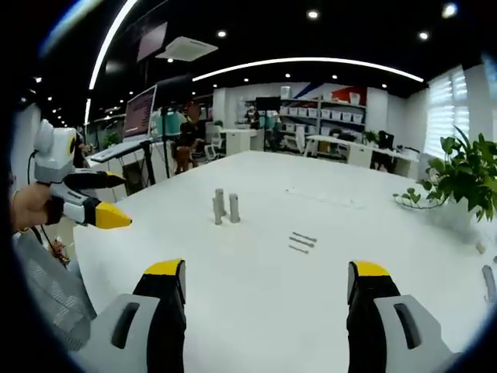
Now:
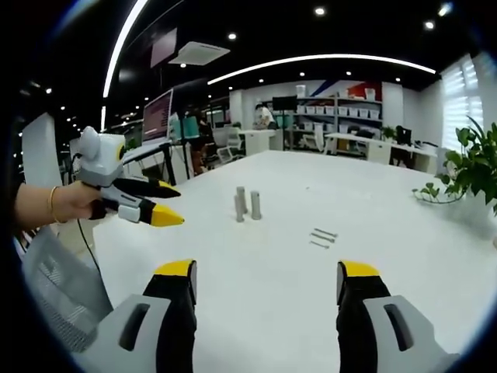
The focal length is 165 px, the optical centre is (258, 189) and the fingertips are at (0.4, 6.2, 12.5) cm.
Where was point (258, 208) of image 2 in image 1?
[237, 211]
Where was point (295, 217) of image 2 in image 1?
[274, 220]
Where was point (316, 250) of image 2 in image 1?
[296, 254]
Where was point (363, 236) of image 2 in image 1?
[342, 241]
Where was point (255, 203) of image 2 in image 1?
[233, 207]
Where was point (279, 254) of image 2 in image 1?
[259, 258]
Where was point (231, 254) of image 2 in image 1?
[210, 258]
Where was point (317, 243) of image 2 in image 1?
[295, 248]
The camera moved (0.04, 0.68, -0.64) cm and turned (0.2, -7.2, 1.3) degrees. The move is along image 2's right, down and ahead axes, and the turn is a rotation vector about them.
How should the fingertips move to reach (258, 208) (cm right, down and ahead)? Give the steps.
Match in image 1: (237, 211)
Lens distortion: small
Corrected for the turn = (237, 211) rotated by (-0.2, 7.2, -1.3) degrees = (258, 212)
Parallax in y = 212 − 208 = 4 px, too small to triangulate
Depth ≈ 37.1 cm
Right of the camera = (x − centre x) × depth ÷ focal length = (258 − 258) × 37.1 ÷ 165 = 0.0 cm
Down from the camera = (y − centre y) × depth ÷ focal length = (208 − 189) × 37.1 ÷ 165 = 4.3 cm
From the fingertips = (right, down, depth) − fingertips = (0.0, 4.3, 37.1) − (0.4, 6.2, 12.5) = (-0.4, -1.9, 24.6) cm
If I closed now, would that point be between the fingertips? no
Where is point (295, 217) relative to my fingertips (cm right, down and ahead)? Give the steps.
Match in image 1: (274, 220)
Lens distortion: small
Corrected for the turn = (274, 220) rotated by (-0.2, 7.2, -1.3) degrees = (296, 221)
Parallax in y = 221 − 217 = 4 px, too small to triangulate
Depth ≈ 37.6 cm
Right of the camera = (x − centre x) × depth ÷ focal length = (295 − 258) × 37.6 ÷ 165 = 8.4 cm
Down from the camera = (y − centre y) × depth ÷ focal length = (217 − 189) × 37.6 ÷ 165 = 6.4 cm
From the fingertips = (right, down, depth) − fingertips = (8.4, 6.4, 37.6) − (0.4, 6.2, 12.5) = (8.0, 0.2, 25.1) cm
If I closed now, would that point be between the fingertips? no
